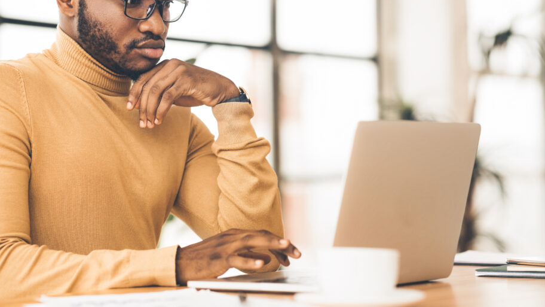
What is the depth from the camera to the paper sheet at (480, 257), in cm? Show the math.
Edges: (457, 253), (514, 255)
Real size across the line of sight ≈ 14.0 cm
Size in the image = sqrt((514 - 457)^2 + (255 - 253)^2) = 57 px
Focal length ≈ 660 px
Distance from the camera = focal length * real size / size in the image = 660 * 14.0 / 57 = 162.1 cm
